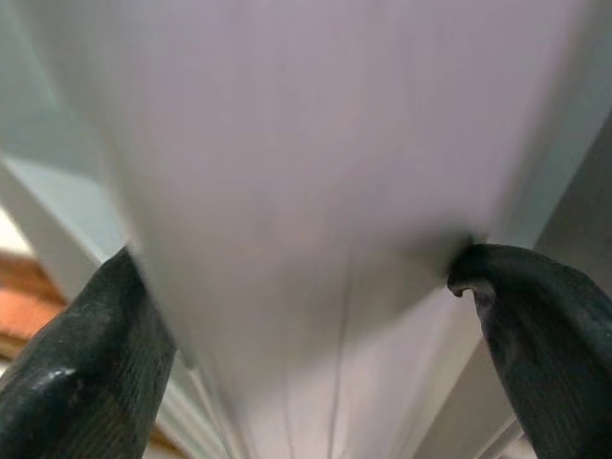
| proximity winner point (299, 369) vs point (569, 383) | point (569, 383) |
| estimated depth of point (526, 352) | 7.7 cm |
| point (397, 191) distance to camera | 6.9 cm |
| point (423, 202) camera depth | 7.3 cm |
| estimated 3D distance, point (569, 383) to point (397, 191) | 4.1 cm |
